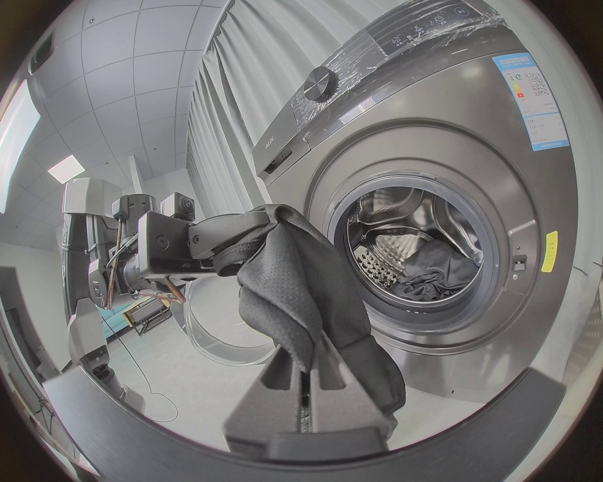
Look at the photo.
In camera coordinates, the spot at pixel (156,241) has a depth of 0.098 meters.
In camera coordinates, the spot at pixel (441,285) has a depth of 0.307 meters.
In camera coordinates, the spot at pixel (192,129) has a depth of 1.897 meters.
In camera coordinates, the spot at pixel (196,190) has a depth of 3.297 meters.
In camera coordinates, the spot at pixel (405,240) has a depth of 0.510 meters.
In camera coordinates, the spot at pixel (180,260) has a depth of 0.115 meters.
